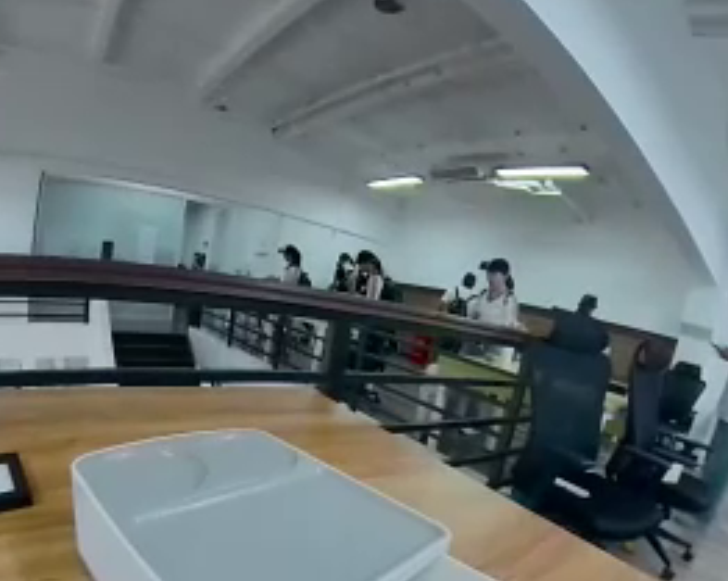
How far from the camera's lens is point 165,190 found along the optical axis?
6208 millimetres

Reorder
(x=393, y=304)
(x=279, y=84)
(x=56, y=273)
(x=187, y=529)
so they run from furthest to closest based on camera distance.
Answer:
(x=279, y=84), (x=393, y=304), (x=56, y=273), (x=187, y=529)

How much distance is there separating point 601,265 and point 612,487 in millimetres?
4509

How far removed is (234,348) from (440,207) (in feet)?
13.190

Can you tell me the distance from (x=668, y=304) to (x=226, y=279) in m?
5.578

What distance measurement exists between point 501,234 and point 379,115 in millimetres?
2473

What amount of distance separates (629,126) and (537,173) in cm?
346.2

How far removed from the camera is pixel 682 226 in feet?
10.737

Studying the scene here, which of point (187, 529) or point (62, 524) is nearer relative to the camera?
point (187, 529)

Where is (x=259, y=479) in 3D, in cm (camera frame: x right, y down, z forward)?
(-9.6, 15.8, 33.9)

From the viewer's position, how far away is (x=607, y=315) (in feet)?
17.086

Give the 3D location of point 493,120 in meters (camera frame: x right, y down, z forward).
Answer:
(1.586, -2.272, 5.534)

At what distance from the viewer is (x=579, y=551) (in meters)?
0.423

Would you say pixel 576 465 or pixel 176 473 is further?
pixel 576 465

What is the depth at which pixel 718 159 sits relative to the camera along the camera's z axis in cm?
358.2

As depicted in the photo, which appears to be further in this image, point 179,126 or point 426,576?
point 179,126

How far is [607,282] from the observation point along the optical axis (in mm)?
5332

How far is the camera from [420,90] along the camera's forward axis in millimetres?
5398

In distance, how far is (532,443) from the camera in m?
1.565

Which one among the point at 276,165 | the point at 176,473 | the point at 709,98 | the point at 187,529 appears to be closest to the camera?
the point at 187,529

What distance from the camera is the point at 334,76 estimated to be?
552.9cm

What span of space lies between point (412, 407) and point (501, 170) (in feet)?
12.816

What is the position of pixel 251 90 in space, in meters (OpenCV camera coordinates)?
(-1.600, -2.892, 6.242)
